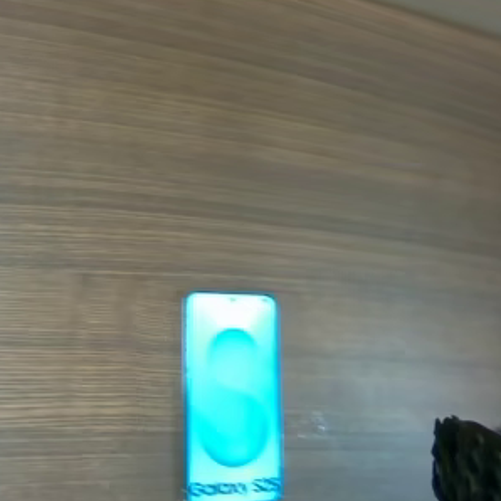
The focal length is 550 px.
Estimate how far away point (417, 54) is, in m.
0.52
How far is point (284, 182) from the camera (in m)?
0.44
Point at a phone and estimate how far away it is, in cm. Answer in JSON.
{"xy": [229, 318], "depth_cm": 39.3}
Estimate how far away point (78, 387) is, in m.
0.36
